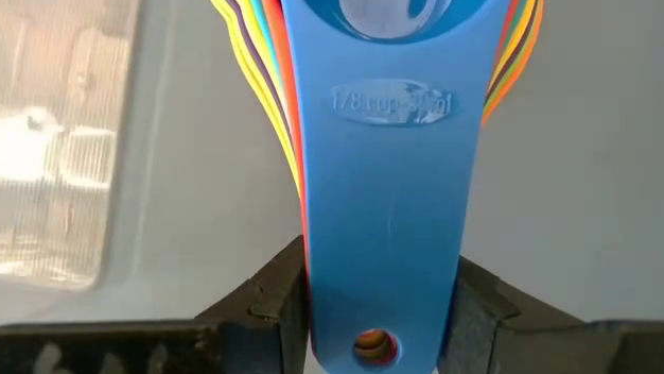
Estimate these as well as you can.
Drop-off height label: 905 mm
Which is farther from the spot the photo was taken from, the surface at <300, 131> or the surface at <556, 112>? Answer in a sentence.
The surface at <556, 112>, it's more distant.
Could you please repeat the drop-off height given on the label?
The drop-off height given is 905 mm.
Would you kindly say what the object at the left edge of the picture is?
It is a clear, ribbed, see-through object that looks like a plastic container or lid.
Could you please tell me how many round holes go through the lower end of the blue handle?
There is one round hole in the lower end of the blue handle.
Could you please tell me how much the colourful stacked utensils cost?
The photo can't show their price.
